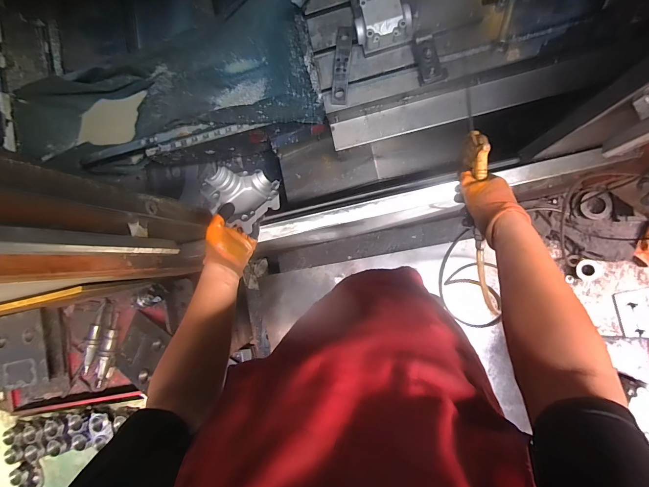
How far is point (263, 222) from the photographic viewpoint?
3.116 ft

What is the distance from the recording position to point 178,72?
108.7 cm

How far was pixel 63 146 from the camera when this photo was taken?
137.3 centimetres

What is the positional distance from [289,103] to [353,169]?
29.1 centimetres

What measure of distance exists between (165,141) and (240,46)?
1.350ft

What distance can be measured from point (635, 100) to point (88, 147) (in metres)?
1.406

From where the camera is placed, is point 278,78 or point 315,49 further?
point 278,78

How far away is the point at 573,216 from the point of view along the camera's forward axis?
1.362 metres

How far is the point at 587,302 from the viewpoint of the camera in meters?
1.364

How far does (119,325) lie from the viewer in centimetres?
120.6

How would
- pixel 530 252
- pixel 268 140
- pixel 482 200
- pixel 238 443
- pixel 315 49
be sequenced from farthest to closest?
pixel 268 140
pixel 315 49
pixel 482 200
pixel 530 252
pixel 238 443

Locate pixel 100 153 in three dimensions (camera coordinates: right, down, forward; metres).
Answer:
(-0.741, -0.299, 1.075)

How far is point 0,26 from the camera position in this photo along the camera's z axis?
3.845 feet

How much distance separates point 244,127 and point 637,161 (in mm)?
1091

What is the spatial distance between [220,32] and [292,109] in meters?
0.365

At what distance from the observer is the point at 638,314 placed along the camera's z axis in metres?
1.327

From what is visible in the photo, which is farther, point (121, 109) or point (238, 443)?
point (121, 109)

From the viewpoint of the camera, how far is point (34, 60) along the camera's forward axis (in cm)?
129.8

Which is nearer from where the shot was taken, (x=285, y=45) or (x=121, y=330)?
(x=285, y=45)

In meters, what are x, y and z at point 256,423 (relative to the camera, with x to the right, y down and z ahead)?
(-0.058, 0.154, 0.277)

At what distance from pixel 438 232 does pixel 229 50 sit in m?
1.083

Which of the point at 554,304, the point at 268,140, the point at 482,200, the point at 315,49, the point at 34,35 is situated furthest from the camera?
the point at 34,35

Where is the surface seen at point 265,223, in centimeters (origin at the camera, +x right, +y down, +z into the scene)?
(-17.4, -5.9, 95.9)
